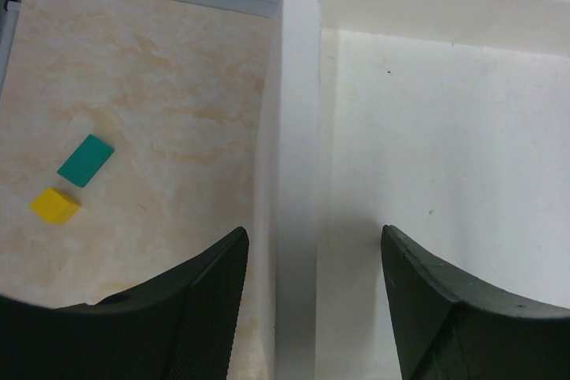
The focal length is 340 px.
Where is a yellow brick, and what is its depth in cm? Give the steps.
Pixel: (53, 205)
Edges: (44, 219), (64, 193)
Size in the image = √((64 - 44)² + (219 - 193)²) = 33 px
True size ≈ 2.9 cm
Depth = focal length · true size / size in the image = 340 · 2.9 / 33 = 29.9 cm
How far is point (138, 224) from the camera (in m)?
0.354
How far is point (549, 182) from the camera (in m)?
0.174
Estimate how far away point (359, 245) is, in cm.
15.0
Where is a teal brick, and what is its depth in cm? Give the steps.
Pixel: (85, 161)
Edges: (69, 181), (103, 141)
Size in the image = √((103 - 69)² + (181 - 141)²) = 52 px
True size ≈ 5.1 cm
Depth = focal length · true size / size in the image = 340 · 5.1 / 52 = 33.3 cm
